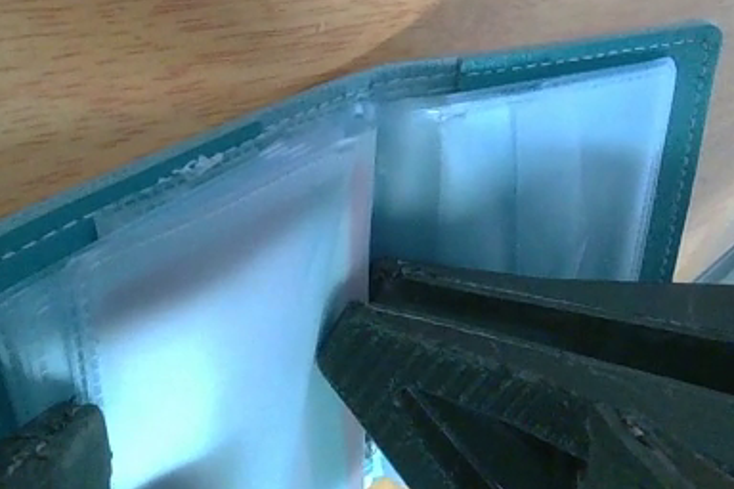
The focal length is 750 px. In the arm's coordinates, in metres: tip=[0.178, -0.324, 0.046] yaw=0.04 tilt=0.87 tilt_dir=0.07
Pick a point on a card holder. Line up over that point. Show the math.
Card holder: pixel (167, 293)
Going straight down, the gripper lands at: (210, 360)
Offset right in the image ~ -0.004 m
Offset up in the image ~ 0.013 m
Image right, in the arm's axes = (cos(yaw), sin(yaw)) = (cos(0.04), sin(0.04)) = (0.999, 0.040)
Image up, in the arm's axes = (-sin(yaw), cos(yaw)) = (-0.040, 0.999)
Move = offset right * image right + offset up * image up = -0.004 * (0.999, 0.040) + 0.013 * (-0.040, 0.999) = (-0.005, 0.013) m
Target = tip + move = (0.178, -0.324) + (-0.005, 0.013) = (0.173, -0.311) m
Length of the move = sqrt((-0.005)**2 + 0.013**2) = 0.014 m
Lined up already (within 0.02 m)? 0.014 < 0.02, so yes
